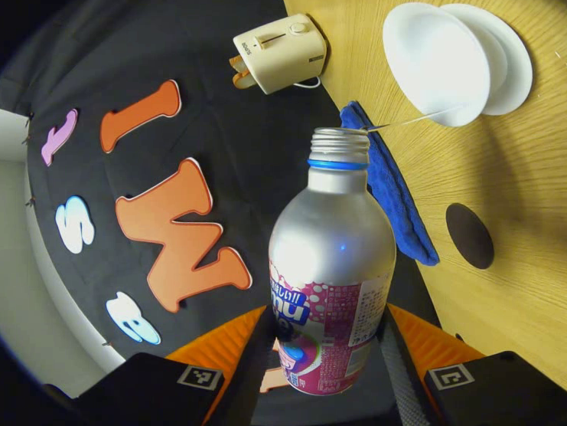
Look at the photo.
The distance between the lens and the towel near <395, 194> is 0.39m.
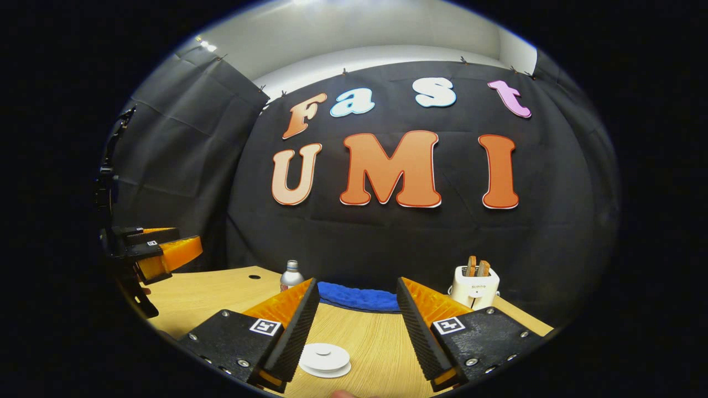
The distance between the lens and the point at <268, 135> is 1.01m.
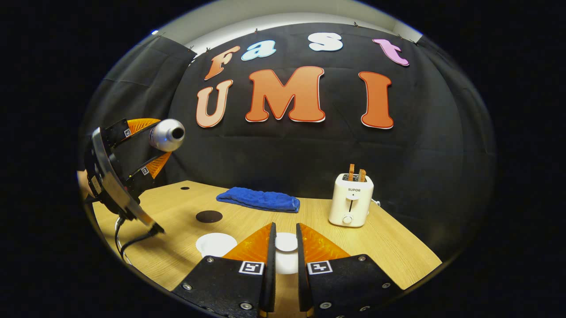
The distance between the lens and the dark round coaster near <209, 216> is 0.44m.
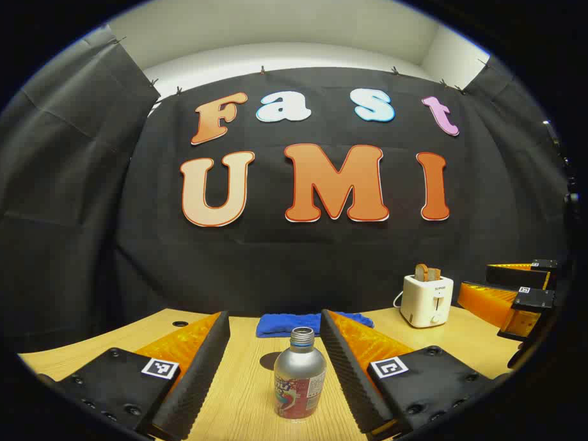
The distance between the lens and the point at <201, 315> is 0.63m.
